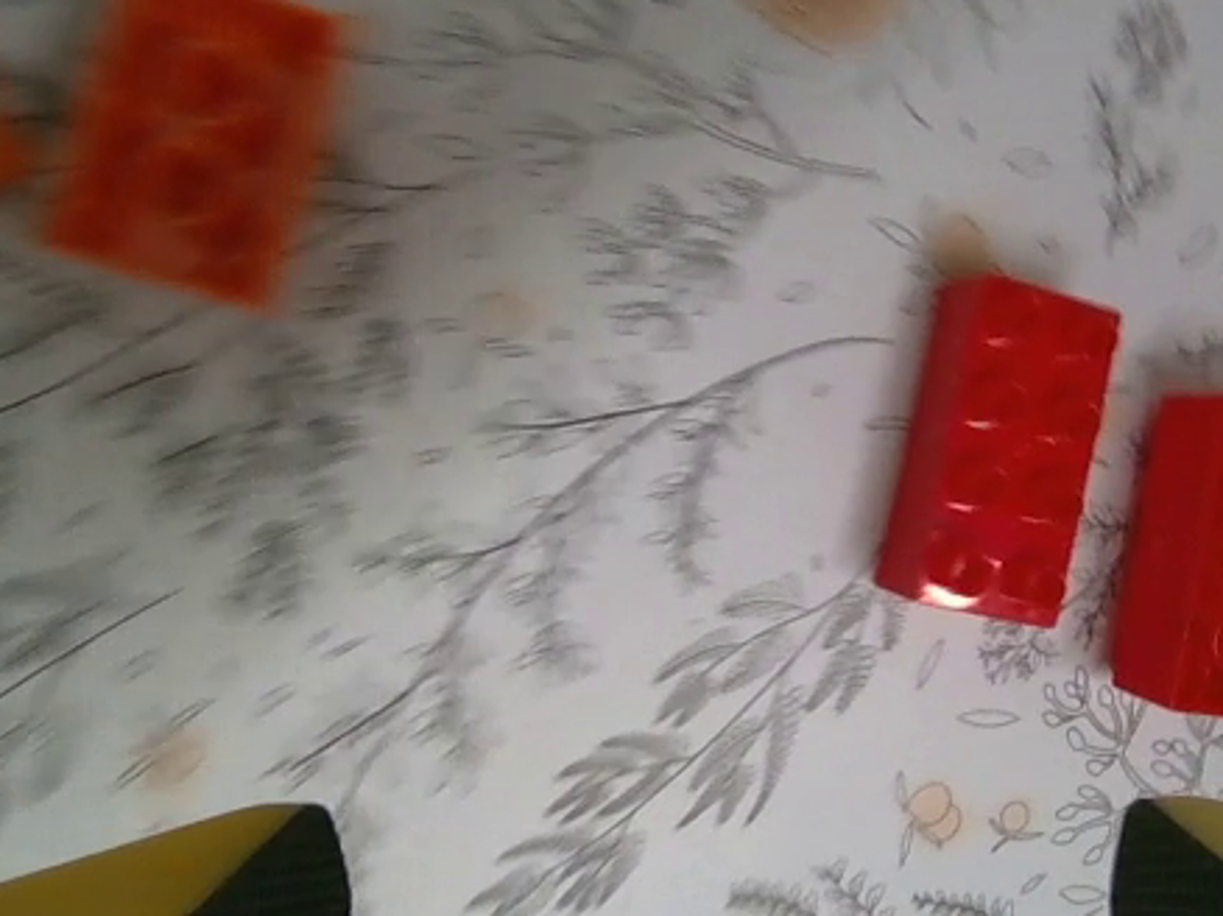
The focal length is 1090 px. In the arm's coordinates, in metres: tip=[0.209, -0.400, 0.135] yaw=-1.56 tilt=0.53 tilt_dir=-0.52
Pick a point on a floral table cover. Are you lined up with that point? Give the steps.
Floral table cover: at (478, 548)
Spot straight below the gripper: (552, 638)
Offset right in the image ≈ -0.013 m
Offset up in the image ≈ 0.018 m
Image right, in the arm's axes = (cos(yaw), sin(yaw)) = (cos(-1.56), sin(-1.56)) = (0.011, -1.000)
Image up, in the arm's axes = (-sin(yaw), cos(yaw)) = (1.000, 0.011)
Move = offset right × image right + offset up × image up = -0.013 × (0.011, -1.000) + 0.018 × (1.000, 0.011) = (0.018, 0.013) m
New position = tip + move = (0.209, -0.400) + (0.018, 0.013) = (0.227, -0.387) m
Length of the move = √(0.018² + 0.013²) = 0.022 m
Lined up (within 0.02 m)? 0.022 ≥ 0.02, so no
